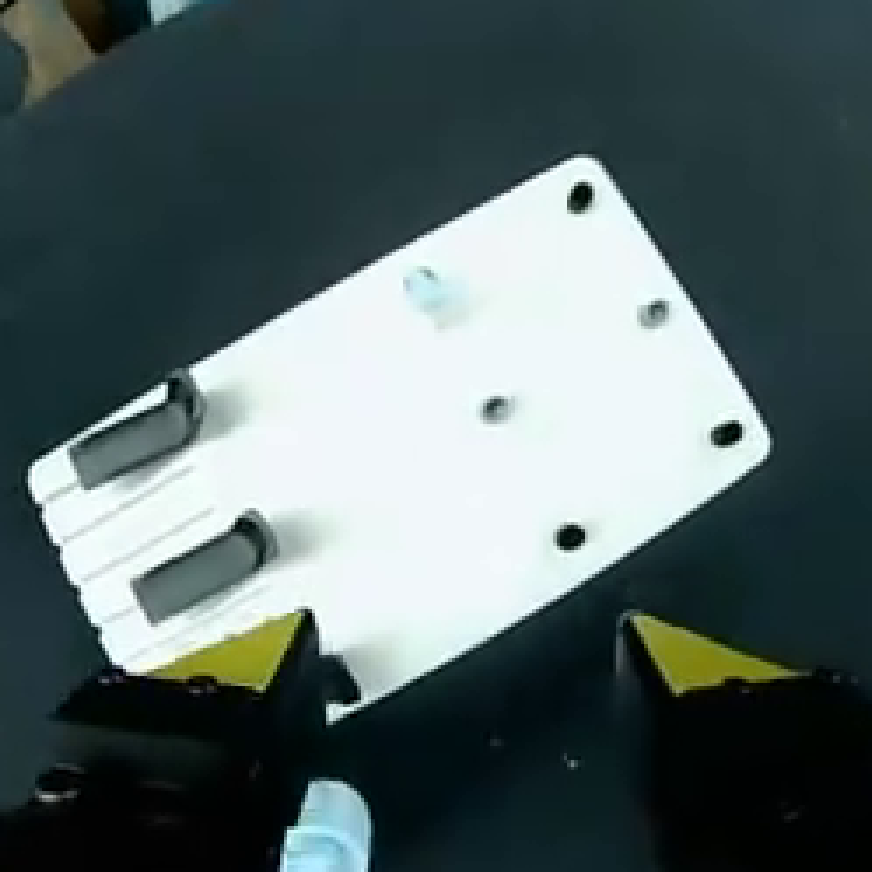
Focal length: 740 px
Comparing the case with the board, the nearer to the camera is the case.
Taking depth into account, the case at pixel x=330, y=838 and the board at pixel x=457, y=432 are 179mm apart.
